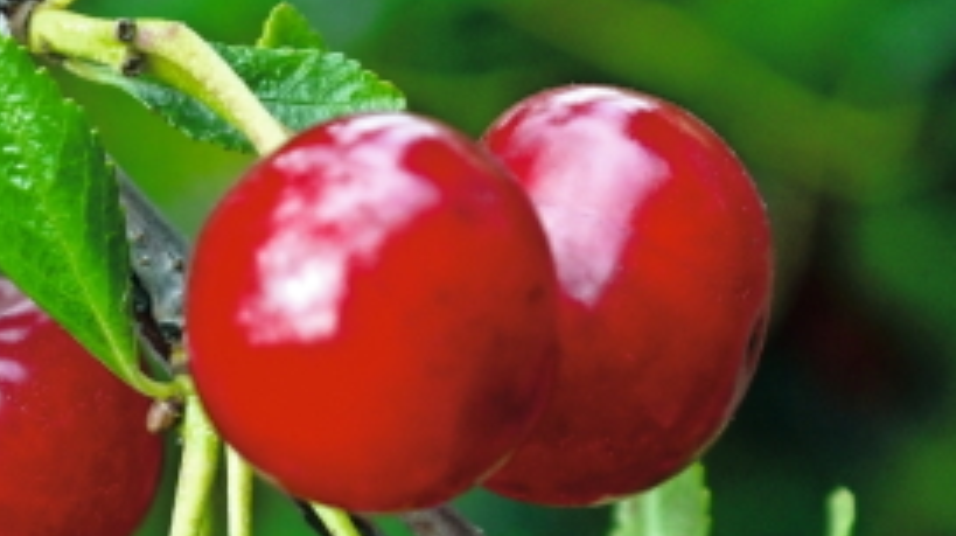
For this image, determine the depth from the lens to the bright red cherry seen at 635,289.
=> 176 mm
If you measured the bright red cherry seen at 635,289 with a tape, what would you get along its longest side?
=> 20 mm
